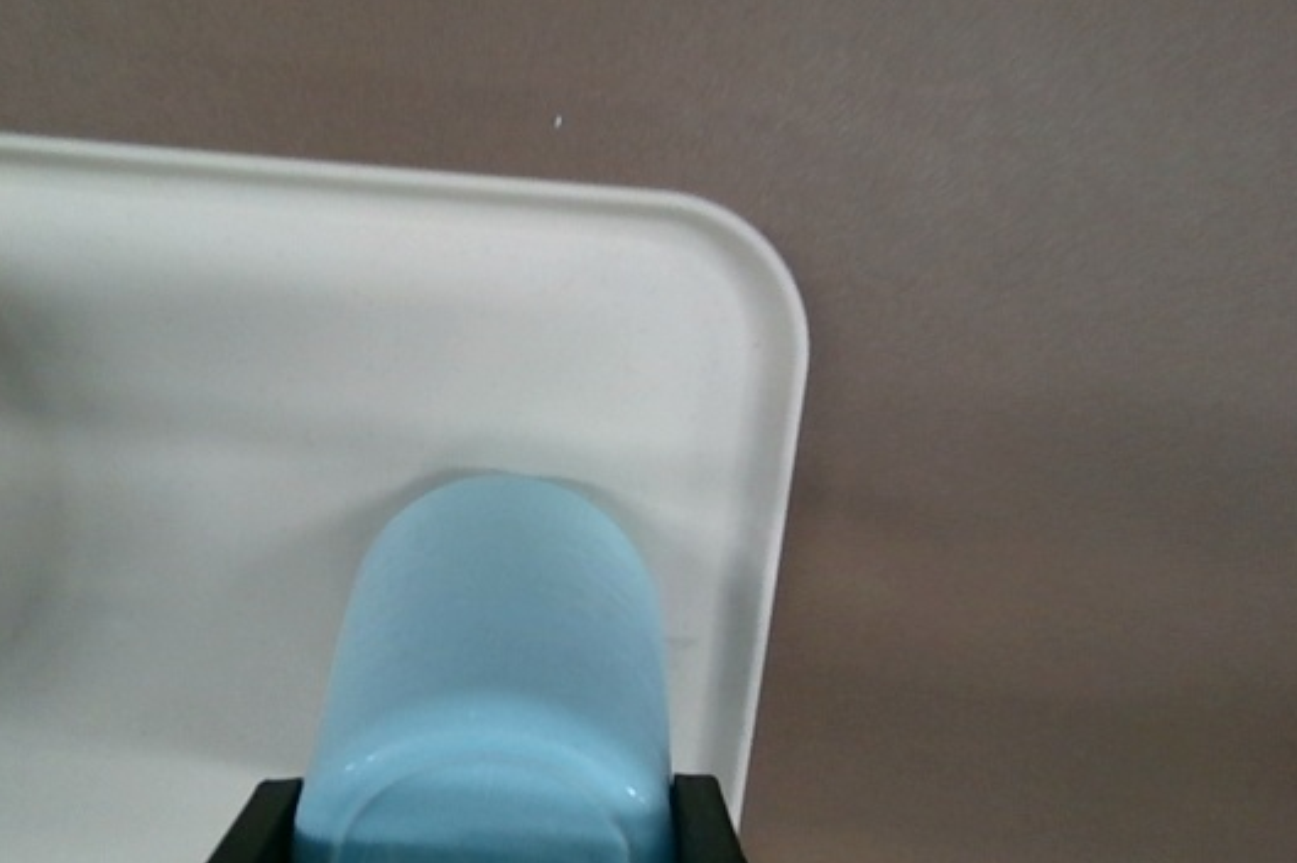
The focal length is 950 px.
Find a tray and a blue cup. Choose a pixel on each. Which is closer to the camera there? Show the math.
Tray: pixel (739, 388), depth ≈ 21.4 cm
Blue cup: pixel (486, 785), depth ≈ 13.1 cm
Comparison: 13.1 < 21.4
Answer: blue cup
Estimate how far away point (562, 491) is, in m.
0.215
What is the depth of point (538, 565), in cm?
17.6
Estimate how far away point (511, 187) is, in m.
0.201
